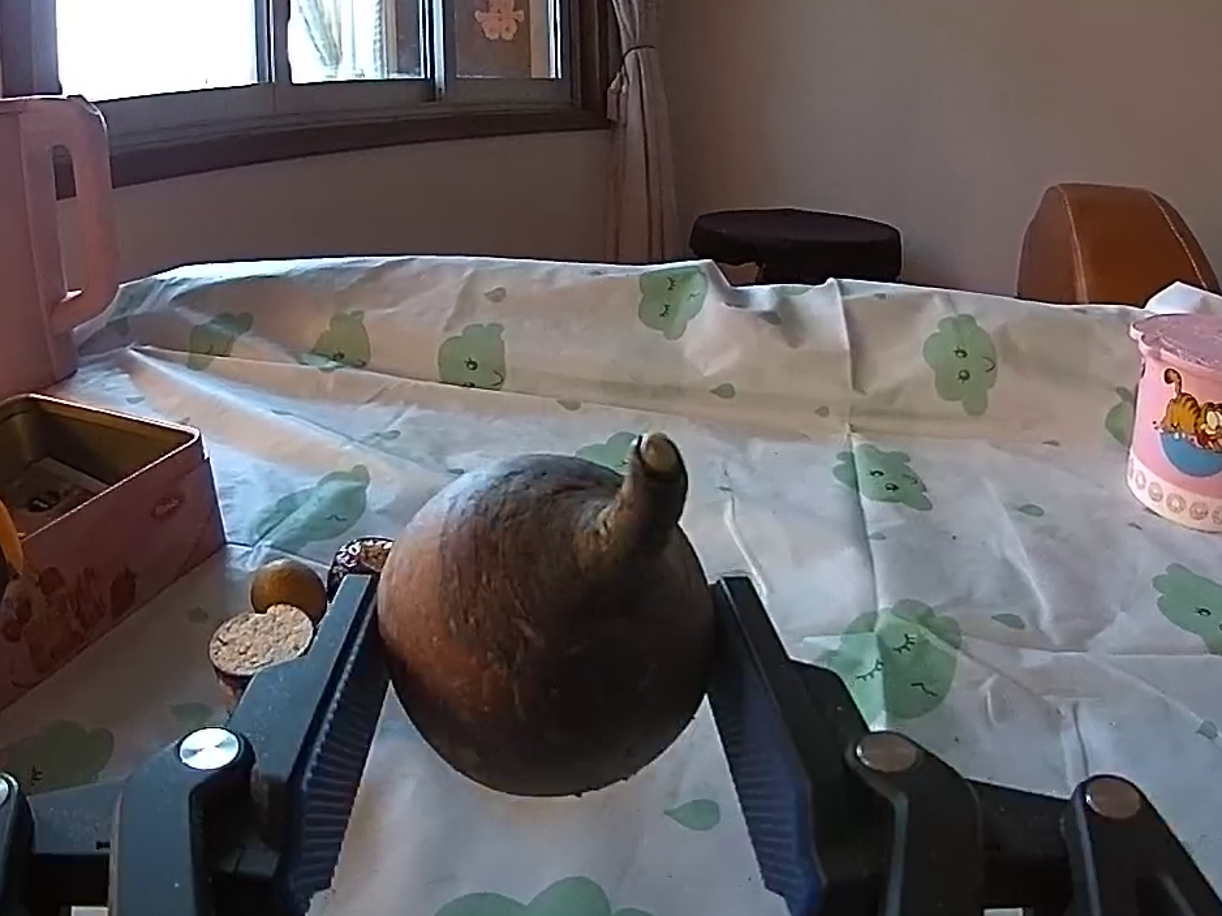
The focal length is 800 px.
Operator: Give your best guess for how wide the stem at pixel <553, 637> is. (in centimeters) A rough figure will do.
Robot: 4
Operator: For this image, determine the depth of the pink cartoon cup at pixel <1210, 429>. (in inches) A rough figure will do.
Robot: 10
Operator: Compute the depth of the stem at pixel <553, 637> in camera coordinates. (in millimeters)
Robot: 91
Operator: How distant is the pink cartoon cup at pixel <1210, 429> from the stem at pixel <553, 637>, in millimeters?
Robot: 346
